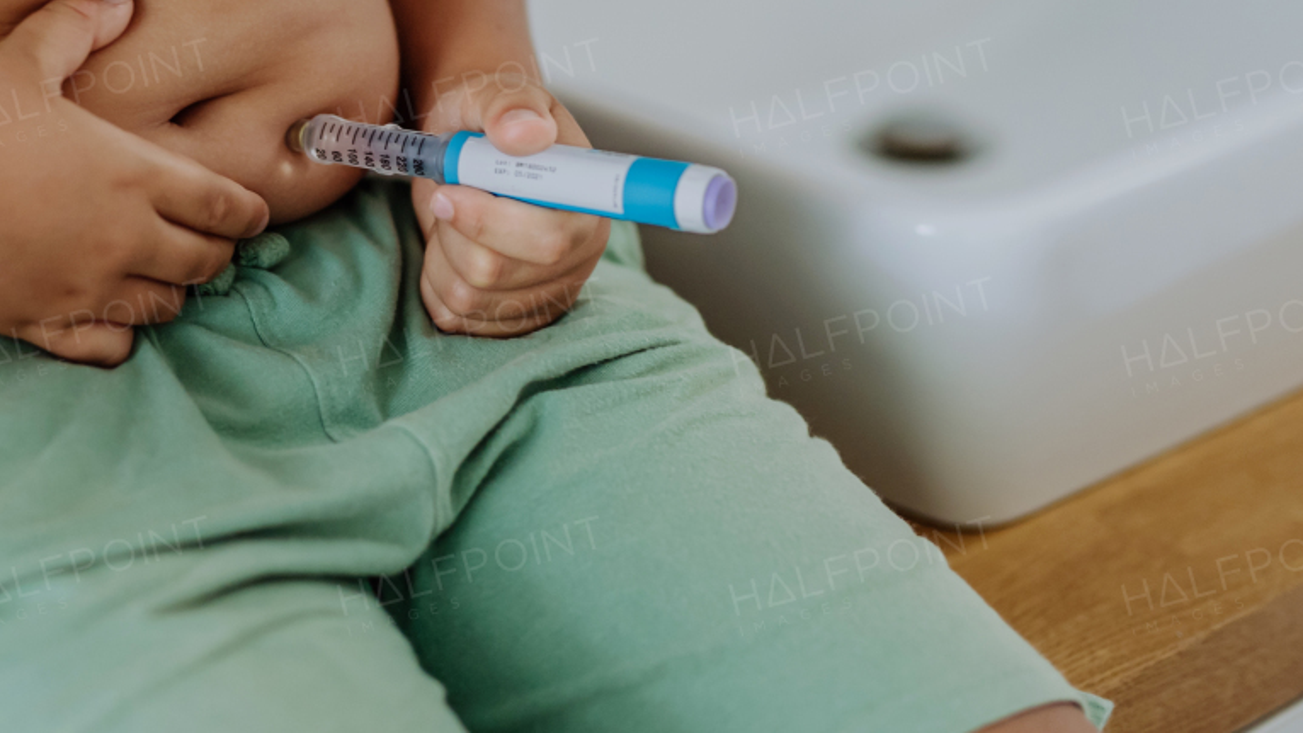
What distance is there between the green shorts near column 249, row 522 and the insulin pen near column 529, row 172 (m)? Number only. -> 0.12
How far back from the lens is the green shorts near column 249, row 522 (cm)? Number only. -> 75
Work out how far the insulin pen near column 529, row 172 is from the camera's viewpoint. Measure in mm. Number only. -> 790
